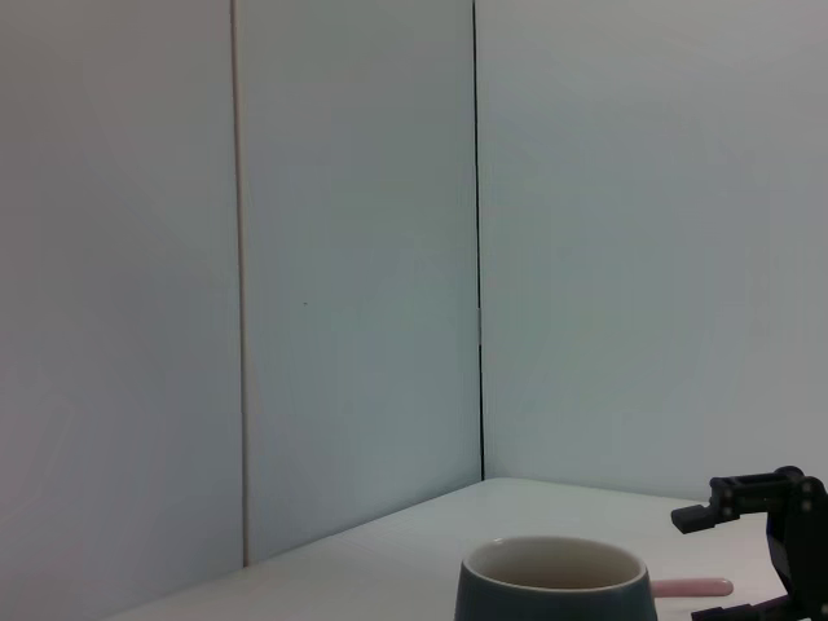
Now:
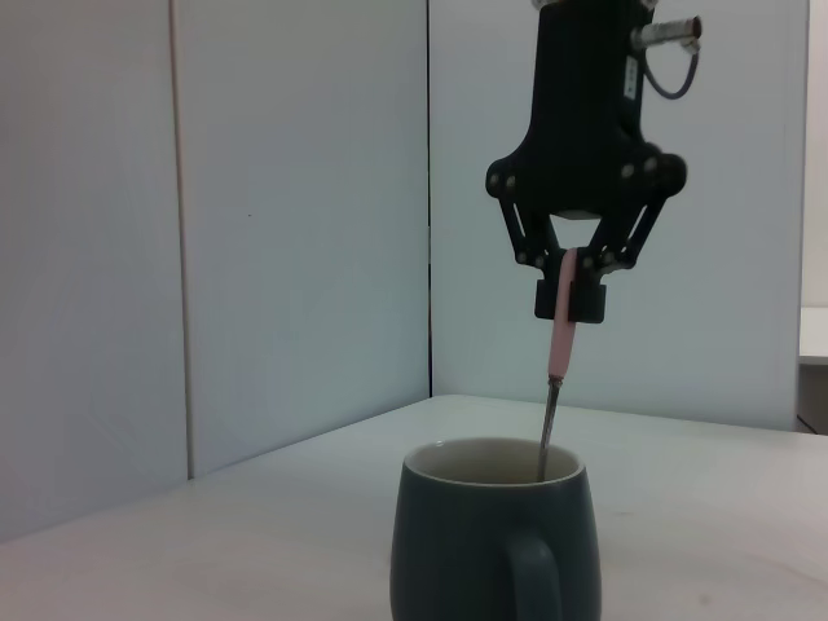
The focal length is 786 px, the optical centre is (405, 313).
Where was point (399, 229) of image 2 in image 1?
[449, 310]
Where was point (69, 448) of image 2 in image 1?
[131, 535]
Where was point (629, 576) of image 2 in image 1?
out of view
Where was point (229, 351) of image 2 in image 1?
[285, 435]
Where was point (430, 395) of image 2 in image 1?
[482, 475]
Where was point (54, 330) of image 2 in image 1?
[121, 420]
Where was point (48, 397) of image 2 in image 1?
[113, 486]
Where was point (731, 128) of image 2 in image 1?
[781, 209]
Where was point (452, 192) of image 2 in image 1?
[500, 272]
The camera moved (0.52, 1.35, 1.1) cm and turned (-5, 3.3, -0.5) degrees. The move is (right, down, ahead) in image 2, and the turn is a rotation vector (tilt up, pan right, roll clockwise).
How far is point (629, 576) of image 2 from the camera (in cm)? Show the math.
Match in image 1: out of view, so can't triangulate
Estimated depth ≈ 44.6 cm
